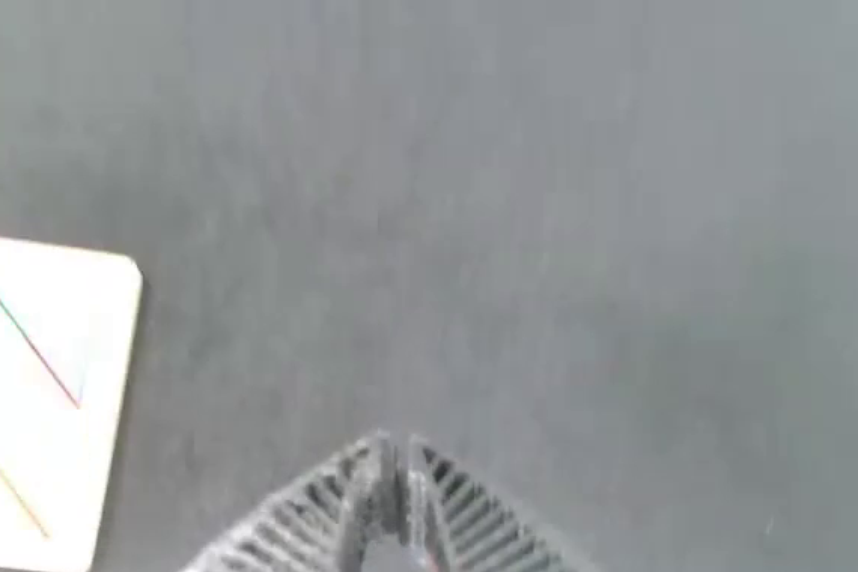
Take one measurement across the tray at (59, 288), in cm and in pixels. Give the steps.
True span ≈ 12.9 cm
Edges: (21, 570), (57, 245)
Span in pixels = √((57 − 21)² + (570 − 245)²) = 327 px
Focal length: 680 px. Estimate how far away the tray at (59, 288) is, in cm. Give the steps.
Distance = focal length × true span ÷ span in pixels = 680 × 12.9 ÷ 327 = 26.8 cm
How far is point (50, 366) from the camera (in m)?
0.27
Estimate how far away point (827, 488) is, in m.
0.32
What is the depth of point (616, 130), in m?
0.32
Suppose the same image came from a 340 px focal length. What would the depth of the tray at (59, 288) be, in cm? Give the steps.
Distance = focal length × true span ÷ span in pixels = 340 × 12.9 ÷ 327 = 13.4 cm
